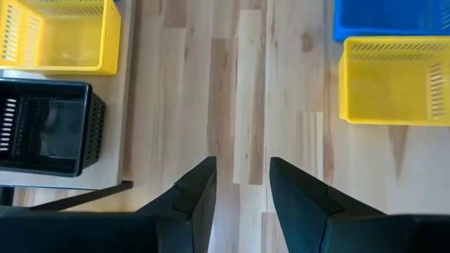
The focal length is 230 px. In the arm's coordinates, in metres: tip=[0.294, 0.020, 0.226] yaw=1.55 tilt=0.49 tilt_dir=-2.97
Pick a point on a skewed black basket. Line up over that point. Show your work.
Skewed black basket: pixel (52, 109)
Where the gripper would land: (250, 162)
Gap right in the picture ≈ -0.304 m
Gap up in the picture ≈ 0.079 m
Picture right, in the arm's axes = (cos(yaw), sin(yaw)) = (cos(1.55), sin(1.55)) = (0.021, 1.000)
Picture up, in the arm's axes = (-sin(yaw), cos(yaw)) = (-1.000, 0.021)
Move = gap right * picture right + gap up * picture up = -0.304 * (0.021, 1.000) + 0.079 * (-1.000, 0.021) = (-0.085, -0.302) m
Target = tip + move = (0.294, 0.020) + (-0.085, -0.302) = (0.209, -0.282) m
Distance to move = sqrt((-0.085)^2 + (-0.302)^2) = 0.314 m
Already lined up (within 0.02 m)? 0.314 >= 0.02, so no
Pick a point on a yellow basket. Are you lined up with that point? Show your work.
Yellow basket: pixel (60, 34)
Where the gripper would land: (250, 162)
Gap right in the picture ≈ -0.294 m
Gap up in the picture ≈ 0.199 m
Picture right, in the arm's axes = (cos(yaw), sin(yaw)) = (cos(1.55), sin(1.55)) = (0.021, 1.000)
Picture up, in the arm's axes = (-sin(yaw), cos(yaw)) = (-1.000, 0.021)
Move = gap right * picture right + gap up * picture up = -0.294 * (0.021, 1.000) + 0.199 * (-1.000, 0.021) = (-0.205, -0.290) m
Target = tip + move = (0.294, 0.020) + (-0.205, -0.290) = (0.089, -0.270) m
Distance to move = sqrt((-0.205)^2 + (-0.290)^2) = 0.355 m
Lined up (within 0.02 m)? 0.355 >= 0.02, so no
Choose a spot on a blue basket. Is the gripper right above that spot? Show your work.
Blue basket: pixel (366, 17)
Where the gripper would land: (250, 162)
Gap right in the picture ≈ 0.184 m
Gap up in the picture ≈ 0.222 m
Picture right, in the arm's axes = (cos(yaw), sin(yaw)) = (cos(1.55), sin(1.55)) = (0.021, 1.000)
Picture up, in the arm's axes = (-sin(yaw), cos(yaw)) = (-1.000, 0.021)
Move = gap right * picture right + gap up * picture up = 0.184 * (0.021, 1.000) + 0.222 * (-1.000, 0.021) = (-0.218, 0.189) m
Target = tip + move = (0.294, 0.020) + (-0.218, 0.189) = (0.076, 0.209) m
Distance to move = sqrt((-0.218)^2 + 0.189^2) = 0.289 m
Lined up (within 0.02 m)? 0.289 >= 0.02, so no
